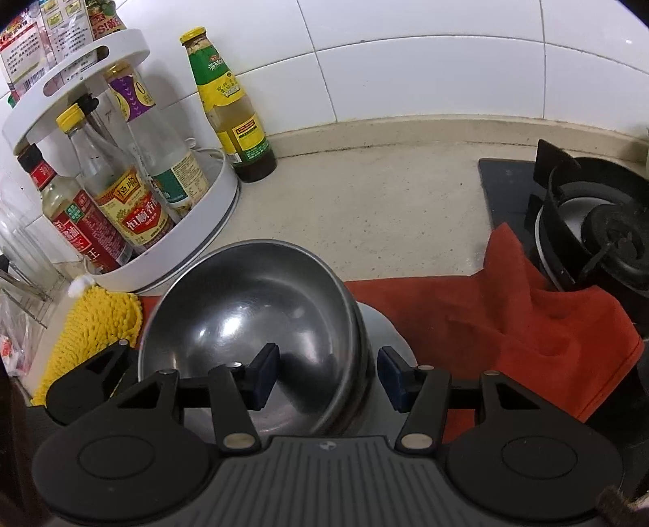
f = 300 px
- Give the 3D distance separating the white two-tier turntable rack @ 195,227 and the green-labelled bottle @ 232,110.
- approximately 18 cm
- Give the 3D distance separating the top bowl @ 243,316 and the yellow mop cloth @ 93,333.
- approximately 34 cm
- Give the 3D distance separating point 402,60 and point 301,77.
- approximately 15 cm
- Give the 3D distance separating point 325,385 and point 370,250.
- approximately 19 cm
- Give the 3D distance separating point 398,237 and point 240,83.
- approximately 35 cm
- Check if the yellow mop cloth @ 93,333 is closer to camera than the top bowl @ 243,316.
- no
